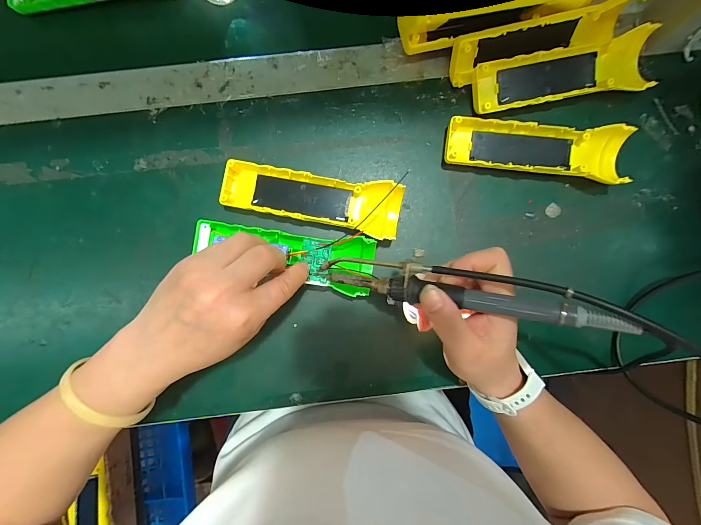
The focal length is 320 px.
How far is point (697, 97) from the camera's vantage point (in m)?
0.31

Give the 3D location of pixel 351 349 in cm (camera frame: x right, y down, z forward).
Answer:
(0.1, 8.4, 30.7)

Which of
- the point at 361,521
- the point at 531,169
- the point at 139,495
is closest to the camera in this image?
the point at 361,521

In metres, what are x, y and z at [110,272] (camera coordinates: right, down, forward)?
(-0.230, 0.010, 0.304)

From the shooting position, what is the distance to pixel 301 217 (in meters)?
0.29

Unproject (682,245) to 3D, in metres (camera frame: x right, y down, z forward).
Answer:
(0.317, -0.016, 0.303)

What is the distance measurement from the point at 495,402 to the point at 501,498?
6.6cm

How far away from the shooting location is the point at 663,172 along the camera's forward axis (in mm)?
312

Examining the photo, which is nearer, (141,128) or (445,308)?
(445,308)

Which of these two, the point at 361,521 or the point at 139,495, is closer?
the point at 361,521

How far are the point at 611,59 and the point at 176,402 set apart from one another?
52.4 cm

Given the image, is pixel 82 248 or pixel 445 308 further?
pixel 82 248

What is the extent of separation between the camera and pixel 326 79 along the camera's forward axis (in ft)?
1.02

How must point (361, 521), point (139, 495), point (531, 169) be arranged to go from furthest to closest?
point (139, 495) → point (531, 169) → point (361, 521)

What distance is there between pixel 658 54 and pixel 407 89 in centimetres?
24.8

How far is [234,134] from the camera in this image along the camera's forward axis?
308 millimetres

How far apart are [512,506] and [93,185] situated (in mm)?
430

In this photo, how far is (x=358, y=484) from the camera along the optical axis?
0.21m

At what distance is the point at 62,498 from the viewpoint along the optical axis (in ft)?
0.73

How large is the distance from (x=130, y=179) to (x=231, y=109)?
11.8cm

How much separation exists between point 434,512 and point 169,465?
1.477 feet

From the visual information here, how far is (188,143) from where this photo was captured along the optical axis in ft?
1.01

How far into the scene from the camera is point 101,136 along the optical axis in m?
0.30
